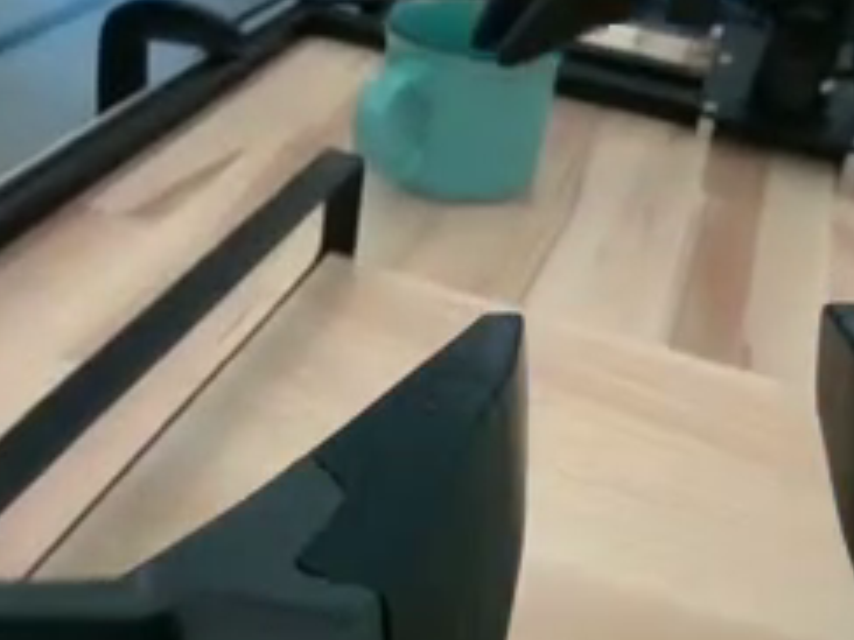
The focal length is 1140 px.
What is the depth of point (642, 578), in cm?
23.3
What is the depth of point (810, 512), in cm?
25.9
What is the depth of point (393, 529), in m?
0.064
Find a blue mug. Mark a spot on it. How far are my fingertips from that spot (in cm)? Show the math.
Where the fingertips would meet: at (669, 360), depth ≈ 11.0 cm
Blue mug: at (449, 131), depth ≈ 64.1 cm
Forward = object depth - fingertip depth = 64.1 - 11.0 = 53.1 cm
Right of the fingertips ≈ -7.5 cm
Down from the fingertips ≈ -3.7 cm
Straight-line distance = sqrt(forward^2 + right^2 + down^2) = sqrt(53.1^2 + (-7.5)^2 + (-3.7)^2) = 53.8 cm
